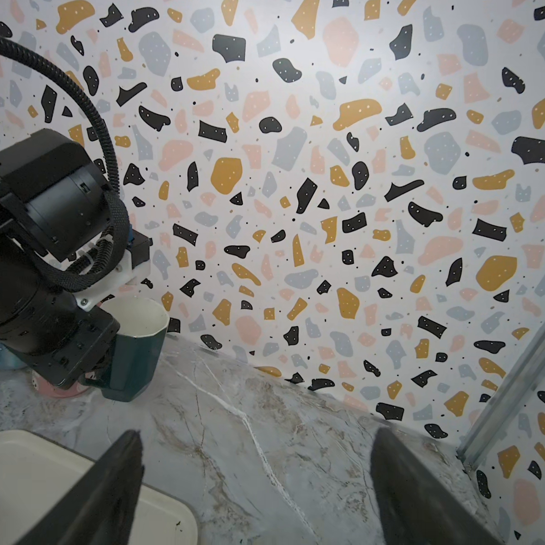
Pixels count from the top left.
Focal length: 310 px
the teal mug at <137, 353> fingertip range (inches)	12.0
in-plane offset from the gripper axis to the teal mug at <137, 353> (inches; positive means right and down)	[-5.4, 6.2]
